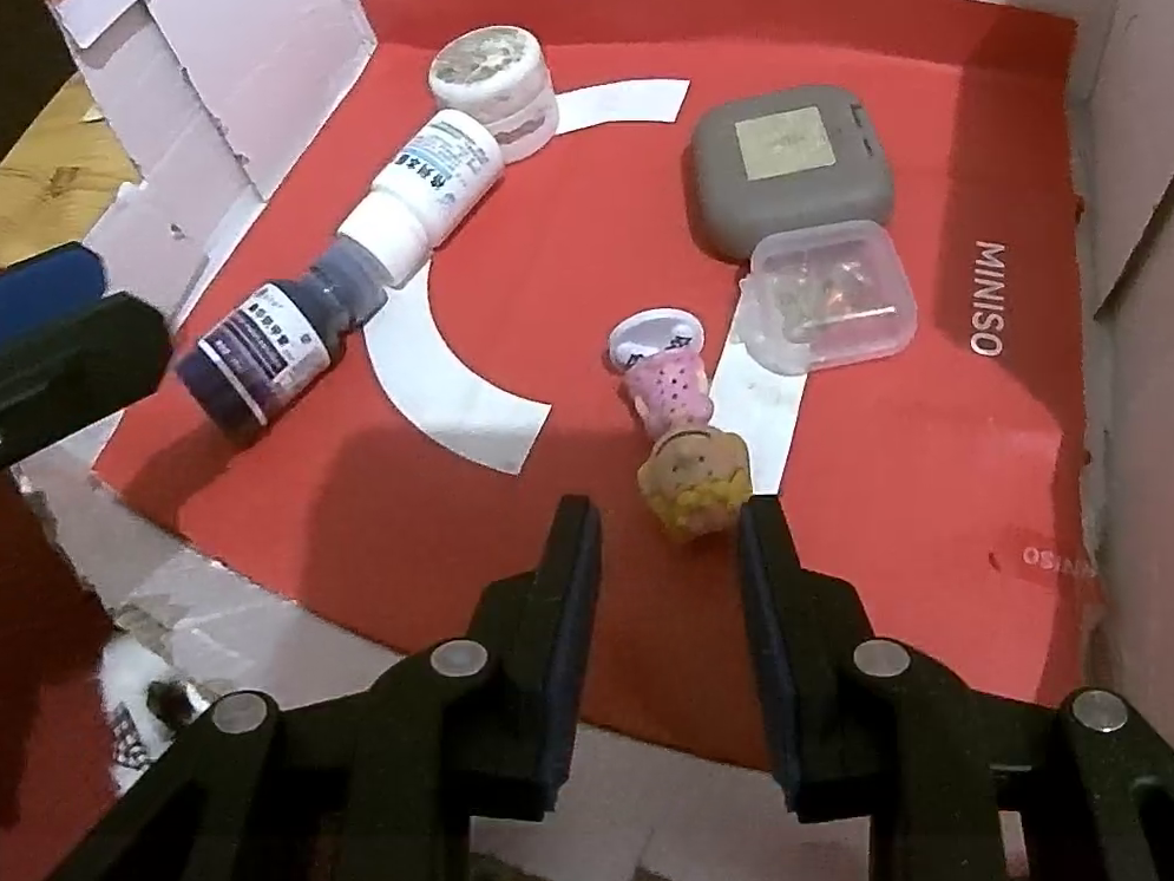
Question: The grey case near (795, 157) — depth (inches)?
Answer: 6.8 in

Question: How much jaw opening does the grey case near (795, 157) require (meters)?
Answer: 0.048 m

